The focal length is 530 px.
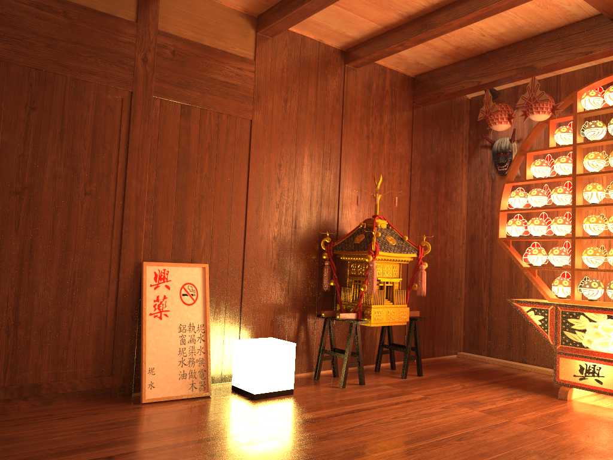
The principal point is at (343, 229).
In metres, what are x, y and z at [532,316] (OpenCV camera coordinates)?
(1.34, 0.61, 3.76)

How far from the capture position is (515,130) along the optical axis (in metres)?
4.72

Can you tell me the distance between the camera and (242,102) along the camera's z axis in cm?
361

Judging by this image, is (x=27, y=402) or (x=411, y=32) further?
(x=411, y=32)

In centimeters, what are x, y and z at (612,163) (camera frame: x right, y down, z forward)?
(180, -44, 354)

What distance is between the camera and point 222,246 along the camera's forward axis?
3.50 m

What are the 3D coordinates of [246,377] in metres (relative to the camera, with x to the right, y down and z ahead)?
(-0.58, 0.89, 3.20)

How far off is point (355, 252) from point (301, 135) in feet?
3.16

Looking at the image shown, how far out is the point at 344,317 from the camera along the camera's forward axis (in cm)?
362

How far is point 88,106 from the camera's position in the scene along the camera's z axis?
2994 millimetres

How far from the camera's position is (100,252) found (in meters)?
3.01

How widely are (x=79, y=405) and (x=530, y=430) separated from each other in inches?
94.9

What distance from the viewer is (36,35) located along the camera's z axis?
2821 mm

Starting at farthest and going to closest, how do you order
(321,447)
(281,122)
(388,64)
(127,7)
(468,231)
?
1. (468,231)
2. (388,64)
3. (281,122)
4. (127,7)
5. (321,447)

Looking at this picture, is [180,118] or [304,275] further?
[304,275]

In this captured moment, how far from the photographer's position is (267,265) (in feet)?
12.2

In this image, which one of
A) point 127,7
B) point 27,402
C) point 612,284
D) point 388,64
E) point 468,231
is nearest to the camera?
point 27,402

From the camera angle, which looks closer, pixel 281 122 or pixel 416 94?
pixel 281 122

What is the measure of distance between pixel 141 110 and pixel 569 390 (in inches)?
127

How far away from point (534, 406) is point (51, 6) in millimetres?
3610

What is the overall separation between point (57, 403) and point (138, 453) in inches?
37.4

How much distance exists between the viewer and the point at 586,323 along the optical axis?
3.46 m

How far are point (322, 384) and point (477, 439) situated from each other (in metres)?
1.30
